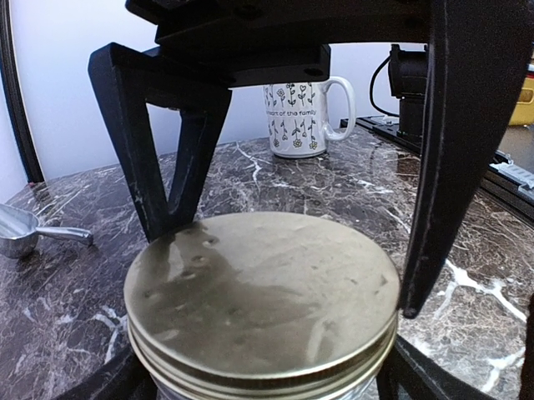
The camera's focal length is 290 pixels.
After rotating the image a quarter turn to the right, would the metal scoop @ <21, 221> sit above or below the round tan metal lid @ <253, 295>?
above
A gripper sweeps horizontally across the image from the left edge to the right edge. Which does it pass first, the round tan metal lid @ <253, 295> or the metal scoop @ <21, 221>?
the metal scoop
